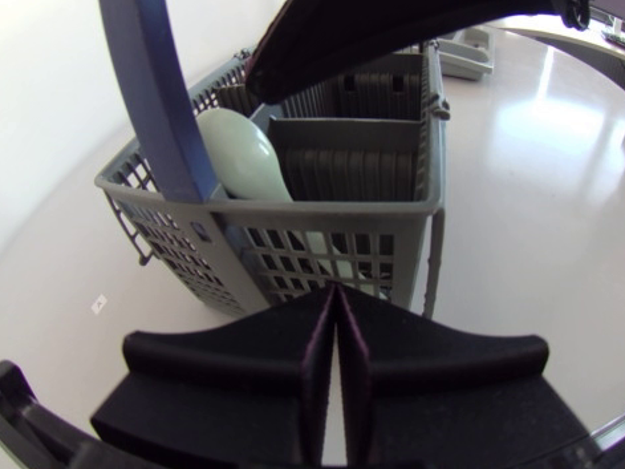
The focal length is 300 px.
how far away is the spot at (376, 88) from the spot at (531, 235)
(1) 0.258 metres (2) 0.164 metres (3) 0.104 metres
(2) 0.164 metres
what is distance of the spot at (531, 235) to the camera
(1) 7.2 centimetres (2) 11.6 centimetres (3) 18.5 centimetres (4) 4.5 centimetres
(3) 18.5 centimetres
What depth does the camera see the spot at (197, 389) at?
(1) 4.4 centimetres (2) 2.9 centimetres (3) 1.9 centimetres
(1) 4.4 centimetres
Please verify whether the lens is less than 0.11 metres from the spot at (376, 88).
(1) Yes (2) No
(2) No
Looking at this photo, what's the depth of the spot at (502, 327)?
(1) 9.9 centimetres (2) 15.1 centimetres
(2) 15.1 centimetres
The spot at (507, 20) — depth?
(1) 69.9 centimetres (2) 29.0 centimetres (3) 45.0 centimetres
(1) 69.9 centimetres
